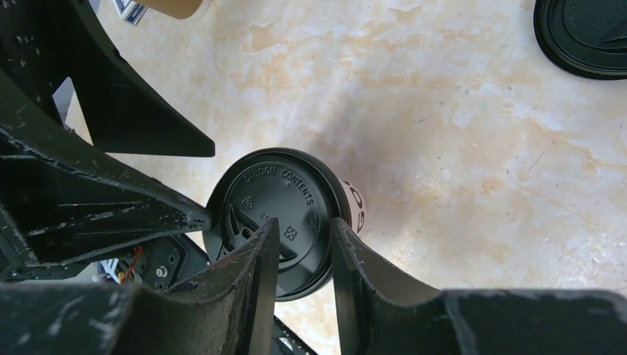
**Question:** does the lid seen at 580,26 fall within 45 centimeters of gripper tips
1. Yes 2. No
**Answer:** 1. Yes

